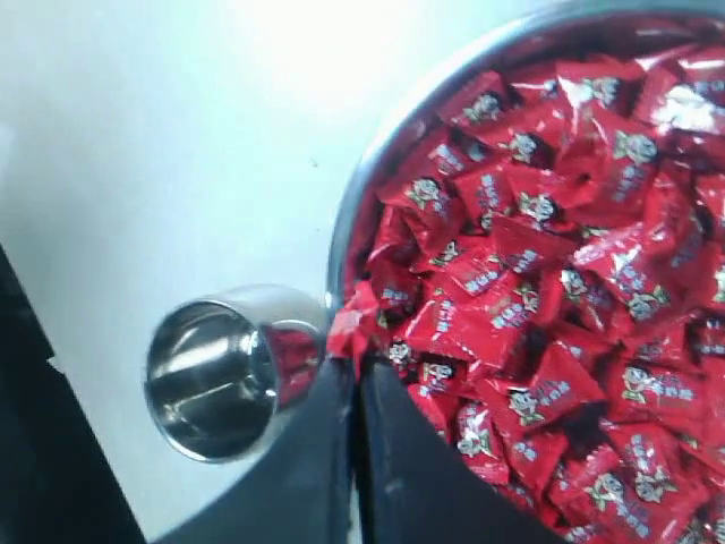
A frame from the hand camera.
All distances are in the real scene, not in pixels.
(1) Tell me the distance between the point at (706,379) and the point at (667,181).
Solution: 80 millimeters
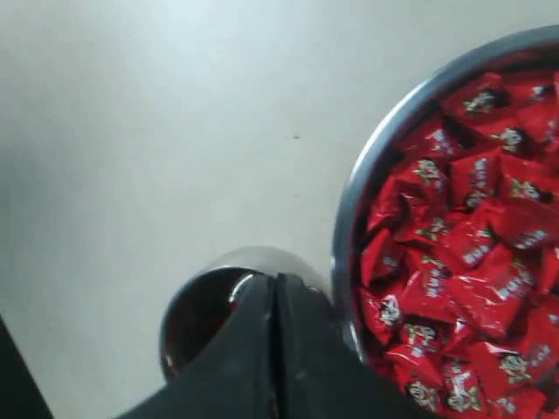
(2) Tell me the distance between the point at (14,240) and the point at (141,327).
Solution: 102 millimeters
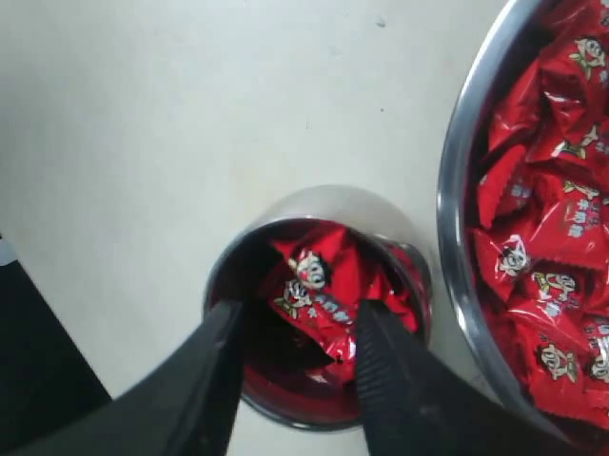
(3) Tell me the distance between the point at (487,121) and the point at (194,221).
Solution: 136 millimeters
